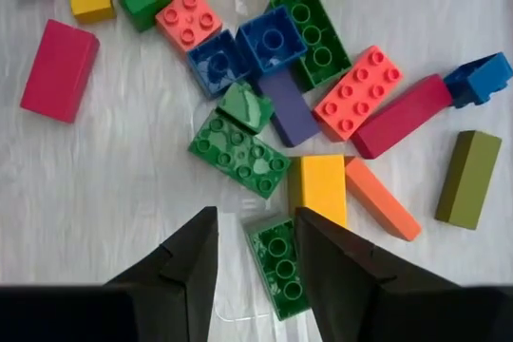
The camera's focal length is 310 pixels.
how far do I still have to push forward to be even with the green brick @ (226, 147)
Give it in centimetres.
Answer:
around 9.9 centimetres
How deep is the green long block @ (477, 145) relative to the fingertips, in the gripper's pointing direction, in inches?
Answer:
around 4.9 inches
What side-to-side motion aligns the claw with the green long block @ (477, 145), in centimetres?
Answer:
17.9 centimetres to the right
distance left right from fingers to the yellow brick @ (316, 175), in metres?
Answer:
0.050 metres to the right
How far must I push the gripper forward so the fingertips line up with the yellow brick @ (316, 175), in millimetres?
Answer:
around 90 millimetres
